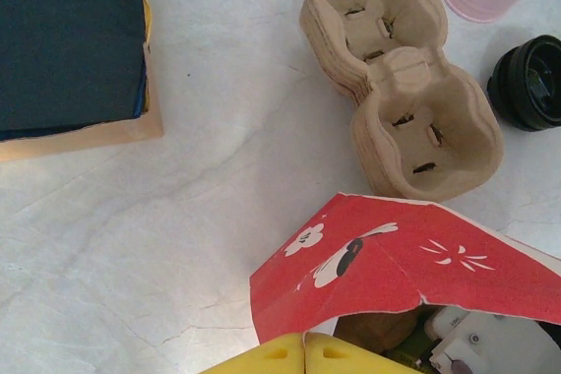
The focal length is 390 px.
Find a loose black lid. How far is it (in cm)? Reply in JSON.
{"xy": [535, 82], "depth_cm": 39.4}
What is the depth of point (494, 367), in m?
0.19
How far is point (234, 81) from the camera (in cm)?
36.7
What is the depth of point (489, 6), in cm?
39.7
